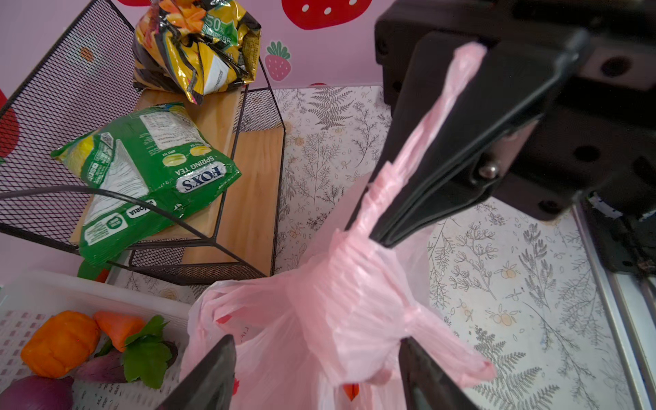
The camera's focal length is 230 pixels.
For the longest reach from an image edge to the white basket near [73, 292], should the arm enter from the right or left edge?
right
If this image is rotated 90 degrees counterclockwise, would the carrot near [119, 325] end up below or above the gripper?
below
